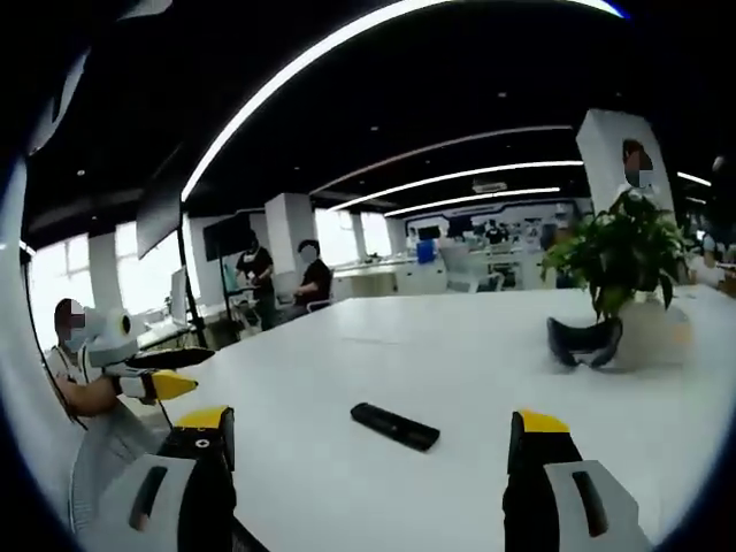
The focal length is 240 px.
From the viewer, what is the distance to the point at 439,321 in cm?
77.1

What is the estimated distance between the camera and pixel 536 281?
2.166 m

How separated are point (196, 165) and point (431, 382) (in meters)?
3.145

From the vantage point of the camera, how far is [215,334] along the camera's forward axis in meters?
2.114

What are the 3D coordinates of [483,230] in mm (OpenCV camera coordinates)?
(2557, -1441, 4893)

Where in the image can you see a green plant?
[621,247]

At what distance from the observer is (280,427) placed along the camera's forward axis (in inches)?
13.48

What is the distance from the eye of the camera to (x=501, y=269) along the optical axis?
2.822m

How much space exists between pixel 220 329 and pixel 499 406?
249.1 centimetres

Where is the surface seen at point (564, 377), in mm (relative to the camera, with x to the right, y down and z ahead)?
(343, 147, 307)

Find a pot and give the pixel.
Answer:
(650, 336)

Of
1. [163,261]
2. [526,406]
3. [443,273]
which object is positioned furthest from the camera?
[163,261]

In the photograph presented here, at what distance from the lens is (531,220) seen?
4.520m

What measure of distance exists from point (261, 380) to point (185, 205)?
13.488ft

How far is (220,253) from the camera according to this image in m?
1.722

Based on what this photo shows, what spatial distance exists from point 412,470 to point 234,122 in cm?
256.0

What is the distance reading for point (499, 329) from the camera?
0.597 m

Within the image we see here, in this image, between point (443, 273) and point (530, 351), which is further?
point (443, 273)
